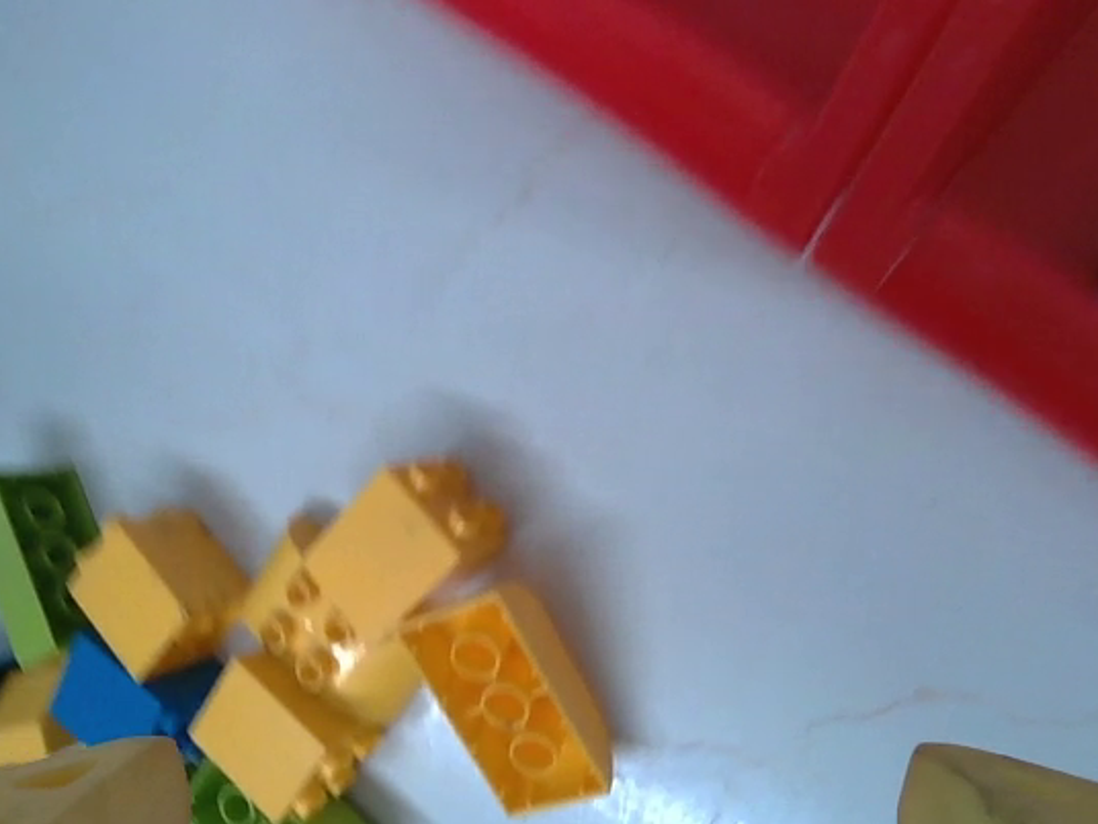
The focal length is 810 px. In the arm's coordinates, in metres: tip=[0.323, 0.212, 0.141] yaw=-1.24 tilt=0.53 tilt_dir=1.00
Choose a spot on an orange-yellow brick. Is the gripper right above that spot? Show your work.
Orange-yellow brick: at (498, 667)
Where the gripper would land: (705, 597)
Error right in the image ≈ -0.047 m
Error up in the image ≈ -0.017 m
Image right, in the arm's axes = (cos(yaw), sin(yaw)) = (cos(-1.24), sin(-1.24)) = (0.325, -0.946)
Image up, in the arm's axes = (-sin(yaw), cos(yaw)) = (0.946, 0.325)
Move = error right × image right + error up × image up = -0.047 × (0.325, -0.946) + (-0.017) × (0.946, 0.325) = (-0.031, 0.039) m
New position = tip + move = (0.323, 0.212) + (-0.031, 0.039) = (0.292, 0.251) m
Distance to move = √((-0.031)² + 0.039²) = 0.050 m
Lined up (within 0.02 m)? 0.050 ≥ 0.02, so no
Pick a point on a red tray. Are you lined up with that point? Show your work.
Red tray: at (767, 97)
Where the gripper would land: (705, 597)
Error right in the image ≈ 0.017 m
Error up in the image ≈ 0.106 m
Image right, in the arm's axes = (cos(yaw), sin(yaw)) = (cos(-1.24), sin(-1.24)) = (0.325, -0.946)
Image up, in the arm's axes = (-sin(yaw), cos(yaw)) = (0.946, 0.325)
Move = error right × image right + error up × image up = 0.017 × (0.325, -0.946) + 0.106 × (0.946, 0.325) = (0.106, 0.018) m
New position = tip + move = (0.323, 0.212) + (0.106, 0.018) = (0.429, 0.230) m
Distance to move = √(0.106² + 0.018²) = 0.108 m
Lined up (within 0.02 m)? 0.108 ≥ 0.02, so no
